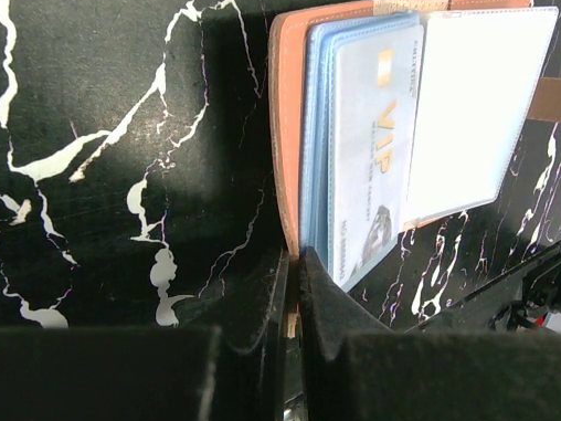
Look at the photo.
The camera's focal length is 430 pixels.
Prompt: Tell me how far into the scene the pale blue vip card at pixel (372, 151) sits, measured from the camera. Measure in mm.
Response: 150 mm

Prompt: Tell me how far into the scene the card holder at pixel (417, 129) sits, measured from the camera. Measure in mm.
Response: 170 mm

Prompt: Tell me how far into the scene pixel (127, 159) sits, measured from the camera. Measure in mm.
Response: 114 mm

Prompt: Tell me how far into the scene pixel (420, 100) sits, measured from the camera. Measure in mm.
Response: 163 mm

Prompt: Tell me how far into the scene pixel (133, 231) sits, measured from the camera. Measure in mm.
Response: 123 mm

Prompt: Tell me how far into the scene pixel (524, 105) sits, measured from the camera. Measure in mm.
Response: 193 mm

